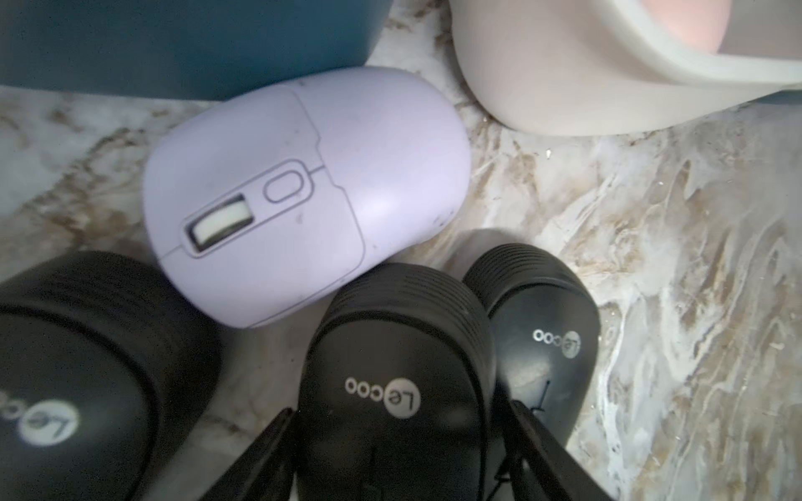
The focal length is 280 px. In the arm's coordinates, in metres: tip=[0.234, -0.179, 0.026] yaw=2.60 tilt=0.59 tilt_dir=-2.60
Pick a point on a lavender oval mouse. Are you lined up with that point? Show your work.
Lavender oval mouse: at (318, 173)
Spot straight below the gripper: (396, 420)
Offset right in the image ~ -0.026 m
Offset up in the image ~ 0.071 m
Image right, in the arm's axes = (cos(yaw), sin(yaw)) = (cos(2.60), sin(2.60)) = (-0.857, 0.516)
Image up, in the arm's axes = (-sin(yaw), cos(yaw)) = (-0.516, -0.857)
Move = offset right * image right + offset up * image up = -0.026 * (-0.857, 0.516) + 0.071 * (-0.516, -0.857) = (-0.014, -0.074) m
Goal = tip + move = (0.234, -0.179) + (-0.014, -0.074) = (0.220, -0.253) m
Length of the move = sqrt((-0.014)**2 + (-0.074)**2) = 0.075 m
Lined up (within 0.02 m)? 0.075 >= 0.02, so no
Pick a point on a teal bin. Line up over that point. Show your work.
Teal bin: at (179, 49)
Spot straight below the gripper: (396, 420)
Offset right in the image ~ -0.059 m
Offset up in the image ~ 0.098 m
Image right, in the arm's axes = (cos(yaw), sin(yaw)) = (cos(2.60), sin(2.60)) = (-0.857, 0.516)
Image up, in the arm's axes = (-sin(yaw), cos(yaw)) = (-0.516, -0.857)
Move = offset right * image right + offset up * image up = -0.059 * (-0.857, 0.516) + 0.098 * (-0.516, -0.857) = (0.000, -0.114) m
Goal = tip + move = (0.234, -0.179) + (0.000, -0.114) = (0.234, -0.293) m
Length of the move = sqrt(0.000**2 + (-0.114)**2) = 0.114 m
Lined up to begin with (within 0.02 m)? 0.114 >= 0.02, so no
